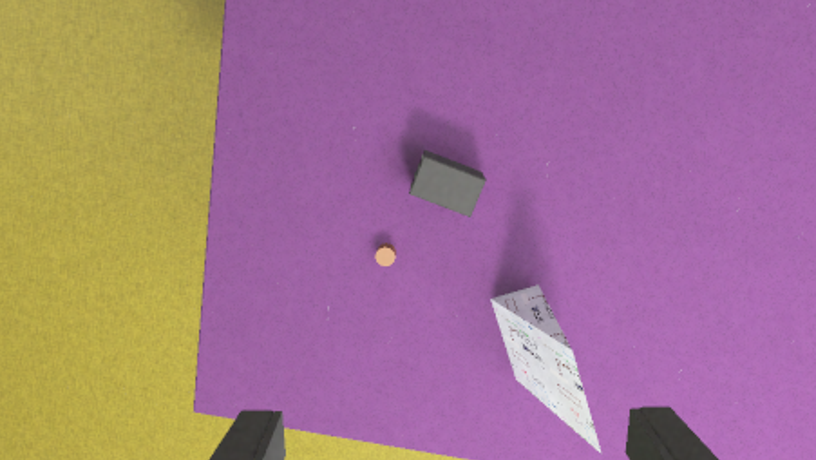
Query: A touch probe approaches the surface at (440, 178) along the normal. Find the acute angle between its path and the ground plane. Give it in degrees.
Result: 90
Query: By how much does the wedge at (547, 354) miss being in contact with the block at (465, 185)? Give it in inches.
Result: 3.7
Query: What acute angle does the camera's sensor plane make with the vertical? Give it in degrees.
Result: 75
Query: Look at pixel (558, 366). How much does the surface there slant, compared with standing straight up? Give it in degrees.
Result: 20
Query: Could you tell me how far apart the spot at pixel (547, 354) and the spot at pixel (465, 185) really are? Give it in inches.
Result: 6.0
